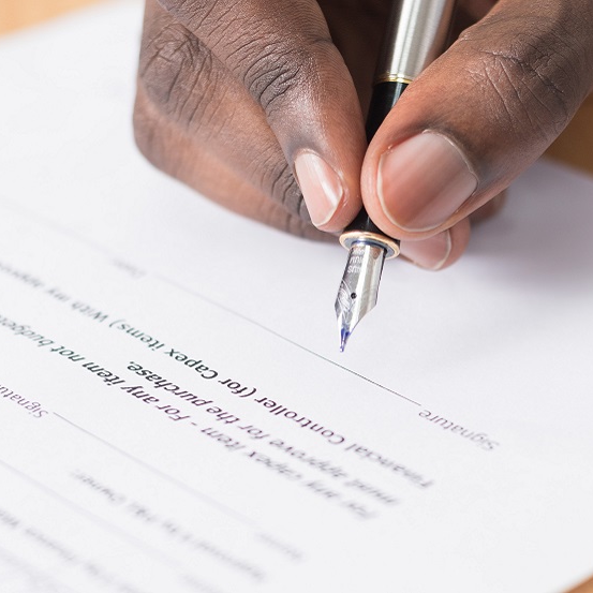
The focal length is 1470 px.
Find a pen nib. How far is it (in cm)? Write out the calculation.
Pixel: (359, 287)
Edges: (340, 347), (371, 245)
Apparent span = sqrt((371 - 340)**2 + (347 - 245)**2) = 107 px
Actual span ~ 2.0 cm
Depth = focal length * actual span / apparent span = 1470 * 2.0 / 107 = 27.5 cm
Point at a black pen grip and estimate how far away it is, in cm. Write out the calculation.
Pixel: (370, 129)
Edges: (360, 228), (386, 80)
Apparent span = sqrt((386 - 360)**2 + (228 - 80)**2) = 150 px
Actual span ~ 2.9 cm
Depth = focal length * actual span / apparent span = 1470 * 2.9 / 150 = 28.4 cm
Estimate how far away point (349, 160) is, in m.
0.272
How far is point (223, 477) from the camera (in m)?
0.240
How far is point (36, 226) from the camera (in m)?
0.303
